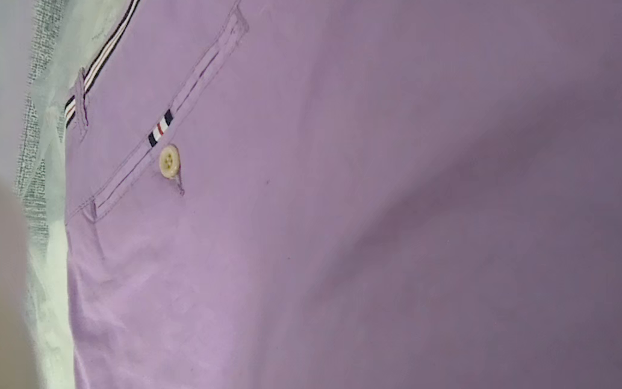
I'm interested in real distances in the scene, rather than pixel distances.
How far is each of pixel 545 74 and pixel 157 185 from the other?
0.15 m

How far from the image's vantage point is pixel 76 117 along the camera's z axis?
255 millimetres

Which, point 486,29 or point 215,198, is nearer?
point 486,29

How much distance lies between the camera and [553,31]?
0.344 feet

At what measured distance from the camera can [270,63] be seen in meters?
0.16

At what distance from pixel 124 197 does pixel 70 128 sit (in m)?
0.11

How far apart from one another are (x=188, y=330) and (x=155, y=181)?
7.1 cm

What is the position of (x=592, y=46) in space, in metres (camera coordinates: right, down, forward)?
(0.059, -0.029, 0.102)

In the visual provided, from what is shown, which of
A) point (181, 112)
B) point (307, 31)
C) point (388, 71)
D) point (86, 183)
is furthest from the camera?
point (86, 183)

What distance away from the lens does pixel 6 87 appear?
0.43 m

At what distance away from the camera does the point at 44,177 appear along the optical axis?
442 millimetres

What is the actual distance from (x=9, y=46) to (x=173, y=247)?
0.43 metres

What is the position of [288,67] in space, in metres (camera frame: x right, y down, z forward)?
(-0.010, -0.043, 0.153)

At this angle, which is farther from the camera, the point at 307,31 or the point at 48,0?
the point at 48,0

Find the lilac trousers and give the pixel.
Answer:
[421, 245]

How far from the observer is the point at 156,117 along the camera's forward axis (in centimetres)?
19.5

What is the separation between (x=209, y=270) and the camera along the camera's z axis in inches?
6.28

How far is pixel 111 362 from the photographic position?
0.600 ft
